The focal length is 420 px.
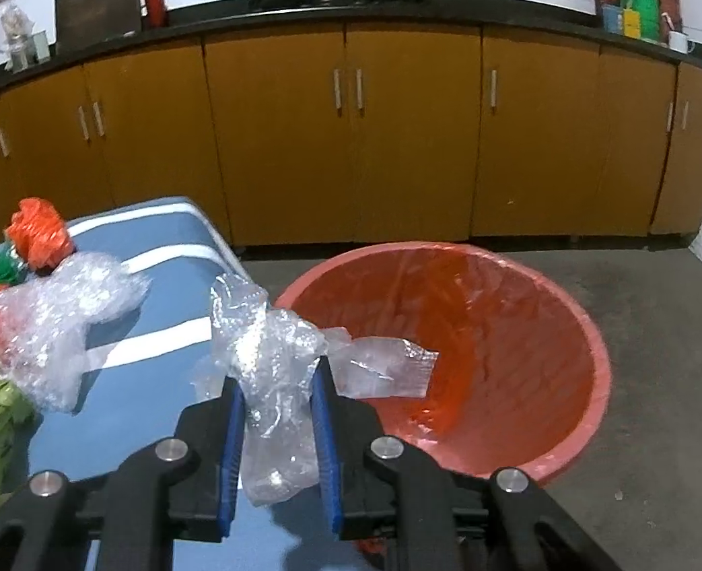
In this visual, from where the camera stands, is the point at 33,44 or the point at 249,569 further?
the point at 33,44

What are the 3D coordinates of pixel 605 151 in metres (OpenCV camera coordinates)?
(0.845, -0.409, 1.105)

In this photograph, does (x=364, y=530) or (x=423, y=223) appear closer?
(x=364, y=530)

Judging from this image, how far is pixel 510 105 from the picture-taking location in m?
1.033

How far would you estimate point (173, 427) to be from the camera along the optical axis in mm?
232

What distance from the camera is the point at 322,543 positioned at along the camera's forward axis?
179mm

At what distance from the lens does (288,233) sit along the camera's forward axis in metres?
1.251

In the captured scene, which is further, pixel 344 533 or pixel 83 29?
pixel 83 29

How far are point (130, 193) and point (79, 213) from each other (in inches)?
9.10

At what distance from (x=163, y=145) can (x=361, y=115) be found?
22.55 inches

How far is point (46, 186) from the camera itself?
1080 mm

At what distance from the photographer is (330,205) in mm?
1200

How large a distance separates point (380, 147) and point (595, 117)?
2.306ft

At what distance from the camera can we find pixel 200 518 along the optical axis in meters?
0.061

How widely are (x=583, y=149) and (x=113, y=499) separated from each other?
1.383 meters

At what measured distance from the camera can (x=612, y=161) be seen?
1.123 meters

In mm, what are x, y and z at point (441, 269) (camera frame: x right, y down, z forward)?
(94, -16, 420)

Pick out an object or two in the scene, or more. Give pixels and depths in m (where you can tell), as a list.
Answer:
- red basin [598,370]: 0.268 m
- grey floor [685,504]
- crumpled clear plastic wrap [274,349]
